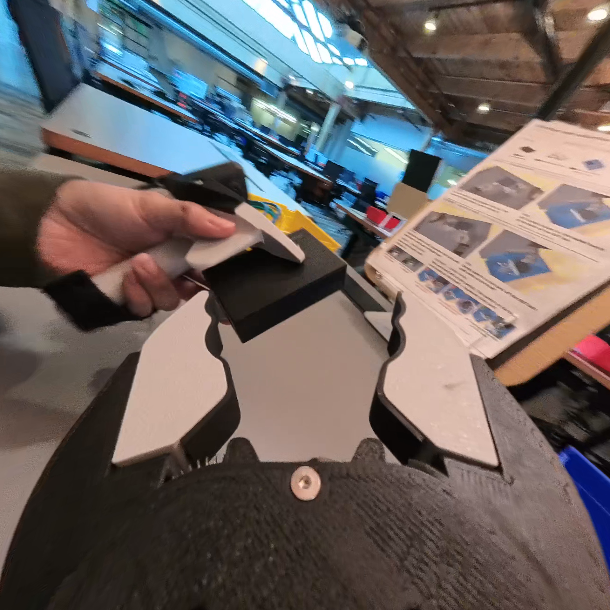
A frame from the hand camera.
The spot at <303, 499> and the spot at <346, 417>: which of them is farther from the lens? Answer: The spot at <346, 417>
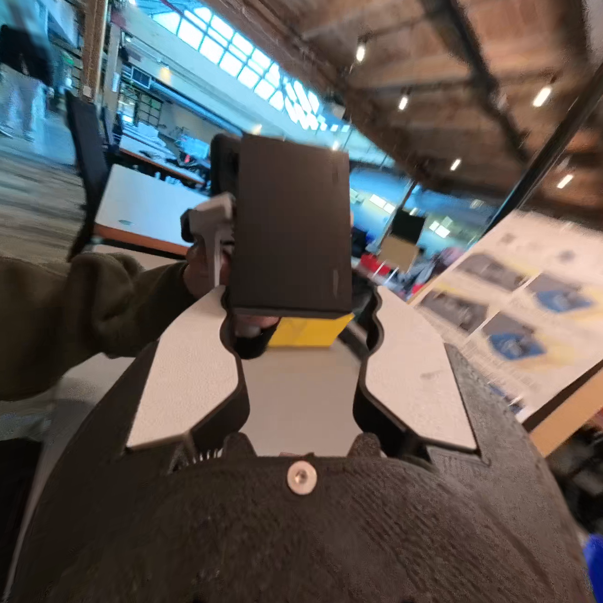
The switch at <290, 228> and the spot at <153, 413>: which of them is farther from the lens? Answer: The switch at <290, 228>
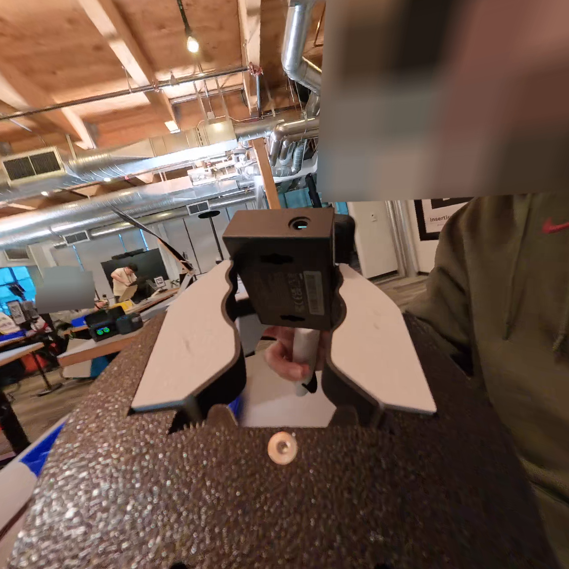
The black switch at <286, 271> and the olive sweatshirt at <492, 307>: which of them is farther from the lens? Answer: The olive sweatshirt
